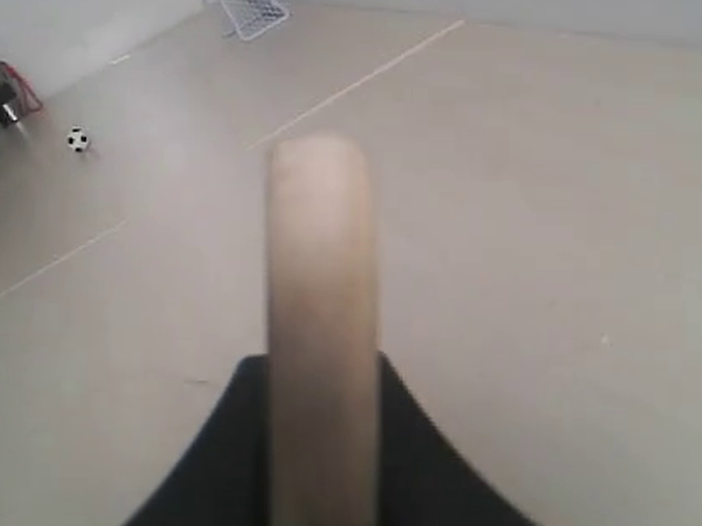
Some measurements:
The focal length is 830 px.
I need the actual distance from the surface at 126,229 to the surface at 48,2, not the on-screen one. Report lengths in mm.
1487 millimeters
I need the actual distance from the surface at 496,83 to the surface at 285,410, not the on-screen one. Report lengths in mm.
578 millimeters
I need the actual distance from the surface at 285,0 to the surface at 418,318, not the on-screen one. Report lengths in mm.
1223 millimeters
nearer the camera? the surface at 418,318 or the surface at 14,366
the surface at 418,318
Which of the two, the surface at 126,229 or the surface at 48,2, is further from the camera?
the surface at 48,2
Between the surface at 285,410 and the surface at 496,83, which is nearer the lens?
the surface at 285,410
